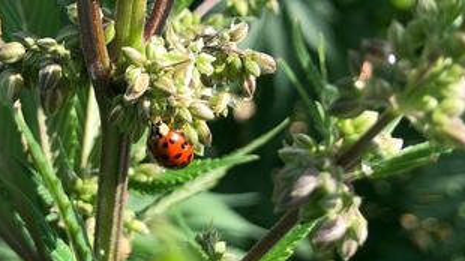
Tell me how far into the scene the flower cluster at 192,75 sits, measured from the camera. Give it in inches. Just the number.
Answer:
8.3
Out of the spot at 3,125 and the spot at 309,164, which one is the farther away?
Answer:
spot at 3,125
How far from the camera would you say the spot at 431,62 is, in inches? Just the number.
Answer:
7.2
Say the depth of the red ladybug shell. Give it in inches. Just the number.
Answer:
9.1
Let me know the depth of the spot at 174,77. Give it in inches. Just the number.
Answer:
8.2
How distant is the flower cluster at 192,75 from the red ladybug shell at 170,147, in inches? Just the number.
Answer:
0.9
